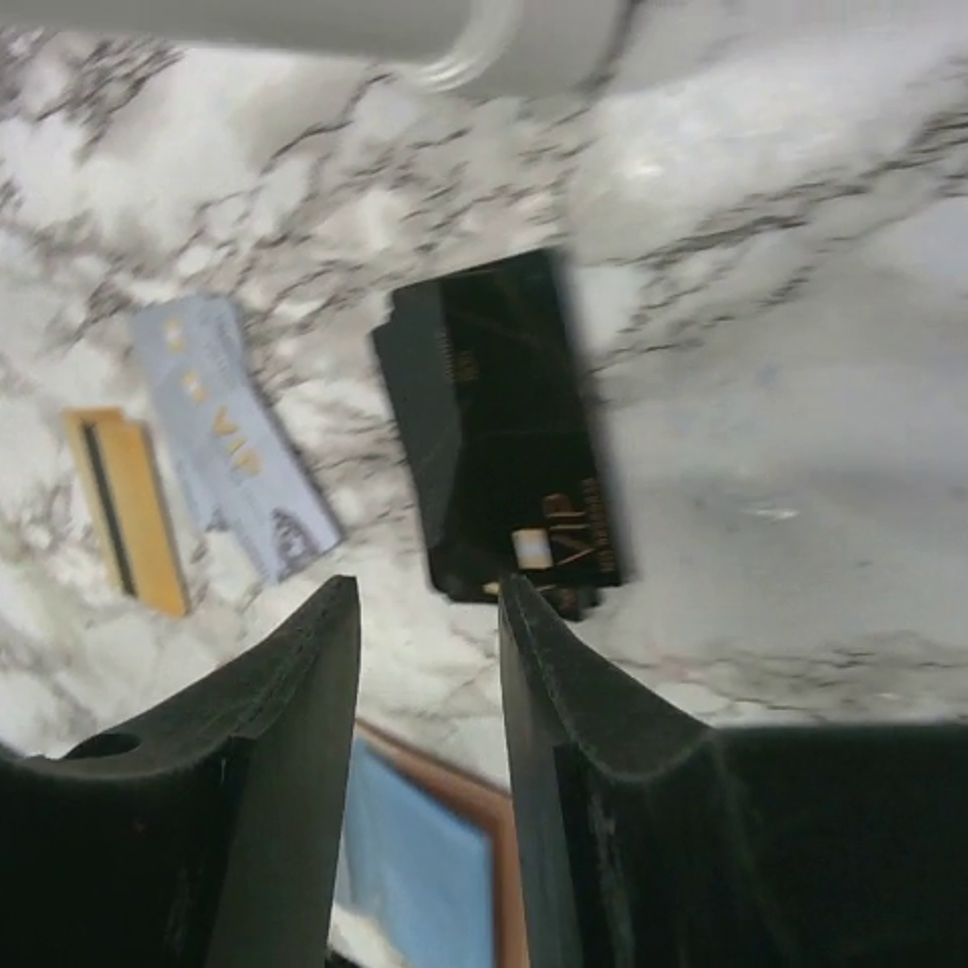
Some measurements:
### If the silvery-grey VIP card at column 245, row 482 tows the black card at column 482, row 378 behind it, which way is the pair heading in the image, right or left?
Left.

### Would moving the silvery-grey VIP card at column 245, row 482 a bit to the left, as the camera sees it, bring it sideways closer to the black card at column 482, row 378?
No.

